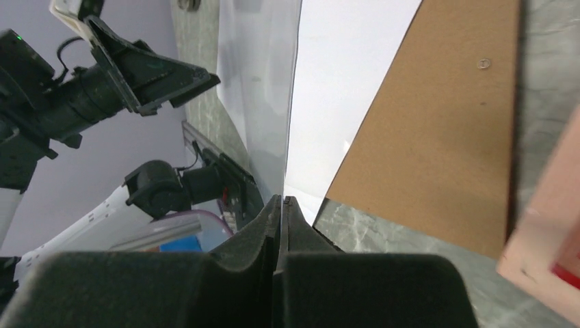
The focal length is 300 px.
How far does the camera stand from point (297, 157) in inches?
12.33

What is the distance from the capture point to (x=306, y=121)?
283 millimetres

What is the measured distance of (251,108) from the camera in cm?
38.8

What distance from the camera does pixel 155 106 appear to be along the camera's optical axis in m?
0.320

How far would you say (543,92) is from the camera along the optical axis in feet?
0.413

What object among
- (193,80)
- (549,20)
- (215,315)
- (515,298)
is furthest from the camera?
(193,80)

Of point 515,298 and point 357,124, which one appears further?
point 357,124

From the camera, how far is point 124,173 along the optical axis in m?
0.722

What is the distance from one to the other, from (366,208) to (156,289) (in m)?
0.217

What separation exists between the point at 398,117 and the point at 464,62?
2.02 inches

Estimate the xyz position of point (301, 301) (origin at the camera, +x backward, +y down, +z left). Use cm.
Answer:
(-3.0, 1.4, -0.1)

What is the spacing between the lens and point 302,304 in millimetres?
30

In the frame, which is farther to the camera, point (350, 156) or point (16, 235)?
point (16, 235)

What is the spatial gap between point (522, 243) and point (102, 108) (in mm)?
409

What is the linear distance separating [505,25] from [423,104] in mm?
54

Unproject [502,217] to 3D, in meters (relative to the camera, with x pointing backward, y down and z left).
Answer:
(-0.148, 0.028, -0.105)

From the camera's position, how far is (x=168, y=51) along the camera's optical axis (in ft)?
2.241

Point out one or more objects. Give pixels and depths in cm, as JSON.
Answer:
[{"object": "backing board", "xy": [438, 116], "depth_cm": 16.8}, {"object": "sheet", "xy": [356, 68], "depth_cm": 21.4}]
